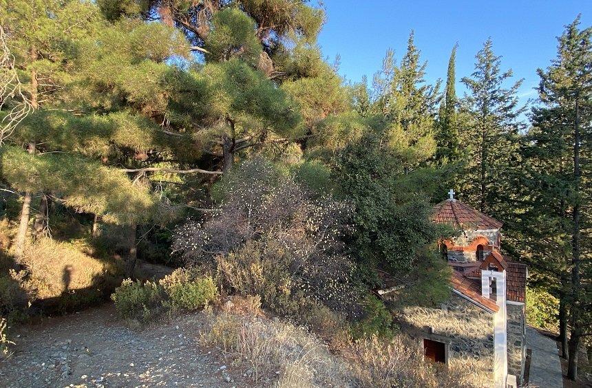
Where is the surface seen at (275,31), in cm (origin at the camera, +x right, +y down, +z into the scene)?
(-70, -559, 1097)

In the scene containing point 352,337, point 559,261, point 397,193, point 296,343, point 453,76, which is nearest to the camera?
point 296,343

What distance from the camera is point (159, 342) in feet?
16.7

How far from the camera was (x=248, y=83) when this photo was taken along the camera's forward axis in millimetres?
8055

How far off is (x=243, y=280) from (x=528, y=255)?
52.8 ft

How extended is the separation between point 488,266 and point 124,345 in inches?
327

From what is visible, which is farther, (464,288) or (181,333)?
(464,288)

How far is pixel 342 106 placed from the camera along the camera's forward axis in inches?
451

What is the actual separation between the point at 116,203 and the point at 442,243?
30.6ft

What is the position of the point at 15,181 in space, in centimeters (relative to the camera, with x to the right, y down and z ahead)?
(-617, -28, 702)

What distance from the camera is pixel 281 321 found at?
5648mm

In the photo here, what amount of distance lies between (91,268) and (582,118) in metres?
19.6

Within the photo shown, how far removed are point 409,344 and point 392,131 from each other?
8627 millimetres

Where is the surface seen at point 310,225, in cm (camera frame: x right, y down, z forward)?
(30, 67, 671)

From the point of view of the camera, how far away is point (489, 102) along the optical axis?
60.2ft

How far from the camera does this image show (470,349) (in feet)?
26.2

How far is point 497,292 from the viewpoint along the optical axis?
7898 millimetres

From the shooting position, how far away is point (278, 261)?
627cm

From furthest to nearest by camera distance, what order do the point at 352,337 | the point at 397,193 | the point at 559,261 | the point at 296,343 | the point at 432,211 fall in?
1. the point at 559,261
2. the point at 397,193
3. the point at 432,211
4. the point at 352,337
5. the point at 296,343

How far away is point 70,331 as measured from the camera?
24.2ft

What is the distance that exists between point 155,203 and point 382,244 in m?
5.93

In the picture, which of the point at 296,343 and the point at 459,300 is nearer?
the point at 296,343

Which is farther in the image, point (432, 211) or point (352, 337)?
point (432, 211)
